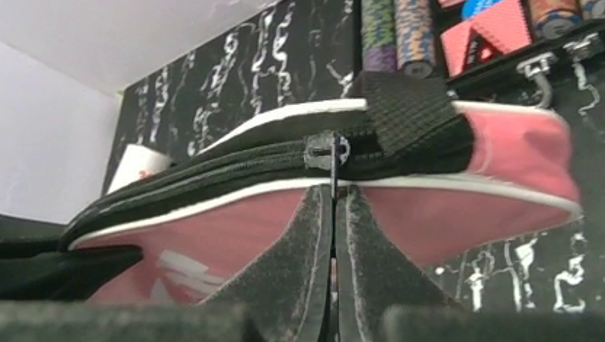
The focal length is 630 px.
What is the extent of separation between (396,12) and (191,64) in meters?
0.439

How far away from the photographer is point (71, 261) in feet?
1.097

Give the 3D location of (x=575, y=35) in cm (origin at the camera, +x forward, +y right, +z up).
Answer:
(50.5, 22.9, 11.3)

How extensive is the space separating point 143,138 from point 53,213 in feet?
0.601

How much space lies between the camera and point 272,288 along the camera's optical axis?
0.288 feet

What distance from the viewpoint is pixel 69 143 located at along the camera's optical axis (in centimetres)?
106.8

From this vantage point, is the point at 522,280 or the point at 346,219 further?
the point at 522,280

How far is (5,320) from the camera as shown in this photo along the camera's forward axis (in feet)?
0.118

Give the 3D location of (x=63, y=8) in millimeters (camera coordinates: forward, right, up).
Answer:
(957, -362, 248)

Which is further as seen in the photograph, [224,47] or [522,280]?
[224,47]

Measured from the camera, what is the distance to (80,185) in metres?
1.067

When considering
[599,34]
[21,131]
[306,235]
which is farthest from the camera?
[21,131]

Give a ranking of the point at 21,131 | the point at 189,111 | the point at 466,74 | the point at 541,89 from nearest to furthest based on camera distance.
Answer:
1. the point at 541,89
2. the point at 466,74
3. the point at 189,111
4. the point at 21,131

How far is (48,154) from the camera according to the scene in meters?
1.036

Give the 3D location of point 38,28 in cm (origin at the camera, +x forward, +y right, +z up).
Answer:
(100.1, -41.6, 22.6)

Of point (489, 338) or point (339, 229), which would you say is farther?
point (339, 229)

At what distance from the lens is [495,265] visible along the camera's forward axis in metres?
0.522

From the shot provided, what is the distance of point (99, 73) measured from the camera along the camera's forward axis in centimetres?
109.3

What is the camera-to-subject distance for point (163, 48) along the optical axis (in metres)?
1.022

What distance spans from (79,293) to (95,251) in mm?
32

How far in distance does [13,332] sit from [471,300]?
52.3 centimetres

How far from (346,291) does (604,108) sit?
488 mm

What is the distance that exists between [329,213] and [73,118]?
3.425 feet
